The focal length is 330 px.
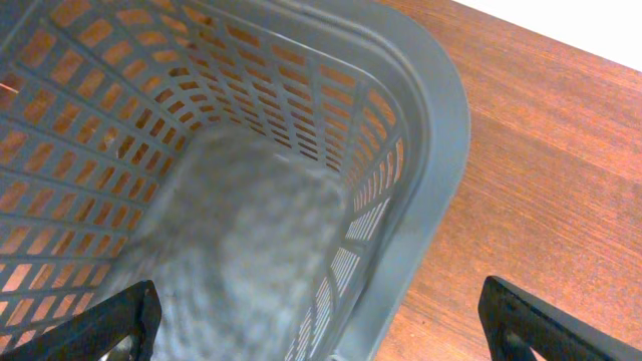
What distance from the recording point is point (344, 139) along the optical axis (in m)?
0.293

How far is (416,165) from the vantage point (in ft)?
0.467

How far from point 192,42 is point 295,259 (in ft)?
0.823

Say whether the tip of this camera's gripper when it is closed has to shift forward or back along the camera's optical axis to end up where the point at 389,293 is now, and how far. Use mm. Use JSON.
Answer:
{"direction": "forward", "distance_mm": 36}

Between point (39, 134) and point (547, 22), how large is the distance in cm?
58.3

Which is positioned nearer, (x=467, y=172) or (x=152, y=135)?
(x=152, y=135)

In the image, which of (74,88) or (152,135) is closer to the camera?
(74,88)

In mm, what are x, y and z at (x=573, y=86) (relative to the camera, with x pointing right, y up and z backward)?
(339, 128, -435)

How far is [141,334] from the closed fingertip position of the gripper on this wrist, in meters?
0.050

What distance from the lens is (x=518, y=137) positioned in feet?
1.400

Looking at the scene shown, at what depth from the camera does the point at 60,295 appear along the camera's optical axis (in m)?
0.323

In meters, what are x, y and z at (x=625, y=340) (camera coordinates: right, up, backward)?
(0.343, -0.180, -0.366)

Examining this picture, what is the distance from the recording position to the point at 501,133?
1.411 feet

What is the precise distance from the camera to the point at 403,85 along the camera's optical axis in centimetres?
15.5

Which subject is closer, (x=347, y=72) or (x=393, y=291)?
(x=393, y=291)

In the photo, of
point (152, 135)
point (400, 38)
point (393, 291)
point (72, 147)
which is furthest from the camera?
point (152, 135)

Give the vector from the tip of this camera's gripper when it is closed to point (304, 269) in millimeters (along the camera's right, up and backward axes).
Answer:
(-20, -70, -288)

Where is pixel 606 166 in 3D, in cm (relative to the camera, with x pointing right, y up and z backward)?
(36.0, 1.8, -40.9)

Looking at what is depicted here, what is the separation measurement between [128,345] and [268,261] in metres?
0.308

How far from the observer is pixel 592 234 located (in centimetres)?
39.3

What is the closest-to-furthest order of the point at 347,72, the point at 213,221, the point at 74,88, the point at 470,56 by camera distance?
1. the point at 347,72
2. the point at 74,88
3. the point at 213,221
4. the point at 470,56

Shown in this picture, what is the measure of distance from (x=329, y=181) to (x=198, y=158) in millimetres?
174

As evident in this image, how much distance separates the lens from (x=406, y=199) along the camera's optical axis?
14.0cm

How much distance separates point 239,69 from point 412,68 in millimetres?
169

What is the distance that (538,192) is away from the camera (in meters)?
0.409

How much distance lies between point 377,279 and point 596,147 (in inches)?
17.43

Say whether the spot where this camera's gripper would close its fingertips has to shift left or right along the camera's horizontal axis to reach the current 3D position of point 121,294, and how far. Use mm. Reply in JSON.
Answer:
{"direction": "left", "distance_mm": 51}
